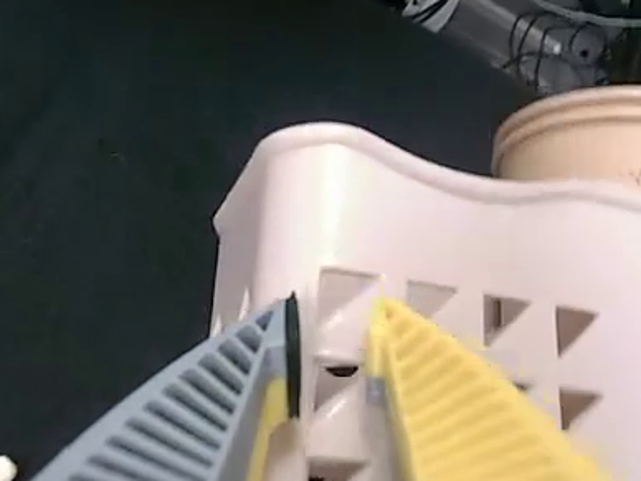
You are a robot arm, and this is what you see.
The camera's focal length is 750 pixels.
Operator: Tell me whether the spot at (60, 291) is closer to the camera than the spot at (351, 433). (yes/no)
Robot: No
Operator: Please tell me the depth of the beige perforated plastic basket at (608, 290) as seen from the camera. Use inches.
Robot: ~5.1 inches
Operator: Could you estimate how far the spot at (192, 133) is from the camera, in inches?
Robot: ~7.5 inches
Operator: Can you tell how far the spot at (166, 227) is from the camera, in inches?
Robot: ~7.1 inches
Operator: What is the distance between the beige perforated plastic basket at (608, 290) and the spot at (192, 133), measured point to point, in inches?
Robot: ~4.3 inches
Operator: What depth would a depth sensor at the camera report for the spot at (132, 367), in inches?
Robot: ~6.6 inches
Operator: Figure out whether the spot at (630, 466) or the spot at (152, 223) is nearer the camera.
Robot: The spot at (630, 466)
